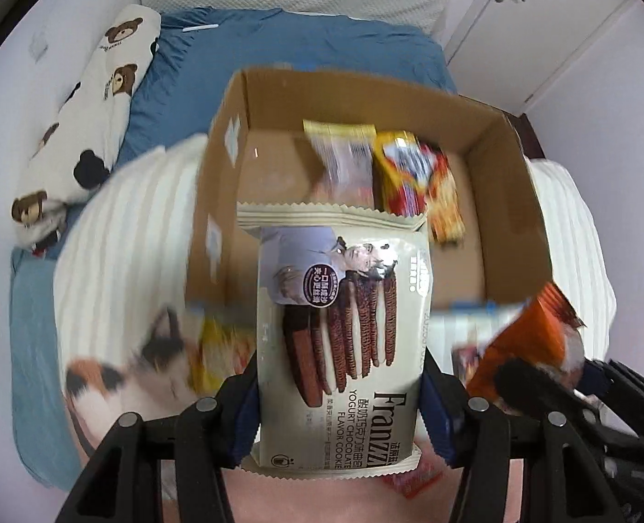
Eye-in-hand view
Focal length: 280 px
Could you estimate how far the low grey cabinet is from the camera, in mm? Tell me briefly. I don't see a low grey cabinet.
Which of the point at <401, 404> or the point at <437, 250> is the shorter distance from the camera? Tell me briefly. Should be the point at <401, 404>.
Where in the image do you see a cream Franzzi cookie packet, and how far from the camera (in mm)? <338, 335>, 86 millimetres
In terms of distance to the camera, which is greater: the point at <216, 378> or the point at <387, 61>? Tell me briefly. The point at <387, 61> is further away.
